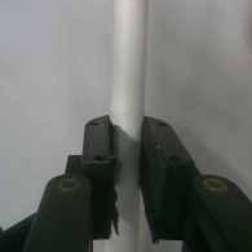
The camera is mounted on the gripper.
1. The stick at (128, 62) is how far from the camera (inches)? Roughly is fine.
about 3 in
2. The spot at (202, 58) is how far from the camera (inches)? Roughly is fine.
about 6 in
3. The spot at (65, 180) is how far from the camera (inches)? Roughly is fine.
about 3 in
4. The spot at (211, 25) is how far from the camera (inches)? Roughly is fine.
about 6 in
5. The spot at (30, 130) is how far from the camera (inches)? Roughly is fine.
about 6 in
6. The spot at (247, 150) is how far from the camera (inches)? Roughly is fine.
about 6 in
